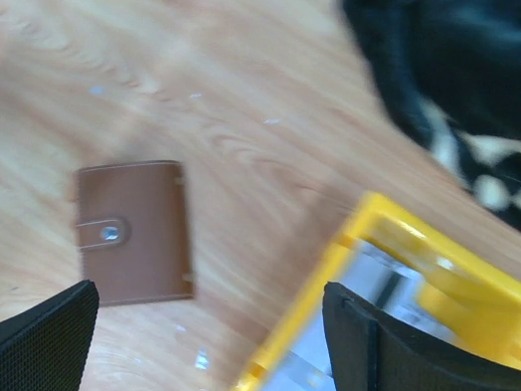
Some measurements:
If I draw an arrow from the gripper to the silver snap, does it point right or left?
Answer: left
Where would you grab the silver snap, its left or right side, to pull it in toward the middle of the image?
Answer: right
To get the brown card holder at (132, 204) out of the picture by the shortest sideways route, do I slide it left or right?
Answer: left
